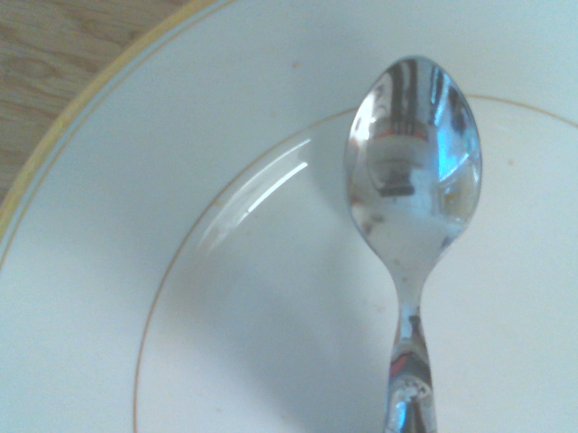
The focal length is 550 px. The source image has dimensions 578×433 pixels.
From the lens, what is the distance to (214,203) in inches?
5.68

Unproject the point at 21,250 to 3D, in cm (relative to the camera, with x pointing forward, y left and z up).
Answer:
(14.0, 6.8, -1.0)

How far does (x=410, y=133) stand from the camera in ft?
0.420

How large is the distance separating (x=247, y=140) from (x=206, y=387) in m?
0.065

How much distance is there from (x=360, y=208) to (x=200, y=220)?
0.140 ft

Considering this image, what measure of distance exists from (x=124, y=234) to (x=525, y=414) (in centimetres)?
11.4

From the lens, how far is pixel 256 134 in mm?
145

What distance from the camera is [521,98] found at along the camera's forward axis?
0.482 feet

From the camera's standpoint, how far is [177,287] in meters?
0.143

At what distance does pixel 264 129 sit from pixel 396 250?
0.155 ft

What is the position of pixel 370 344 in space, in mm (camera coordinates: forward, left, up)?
(145, -21, -35)

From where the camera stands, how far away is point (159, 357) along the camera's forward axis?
141 mm

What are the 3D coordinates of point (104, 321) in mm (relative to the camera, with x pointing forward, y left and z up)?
(138, 47, -28)

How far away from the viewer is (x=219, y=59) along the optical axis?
14.5cm

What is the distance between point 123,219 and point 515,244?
0.339ft

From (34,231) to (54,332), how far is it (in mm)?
26

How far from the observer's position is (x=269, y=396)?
0.143m

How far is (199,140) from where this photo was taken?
144 mm
